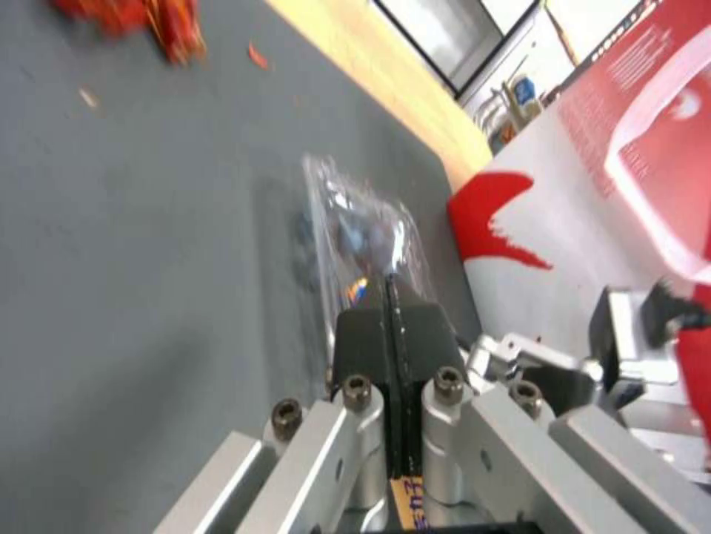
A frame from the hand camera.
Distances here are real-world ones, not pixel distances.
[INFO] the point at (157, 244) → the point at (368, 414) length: 12.7 centimetres.
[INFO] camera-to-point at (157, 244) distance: 16.6 centimetres.
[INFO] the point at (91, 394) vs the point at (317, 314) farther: The point at (317, 314).
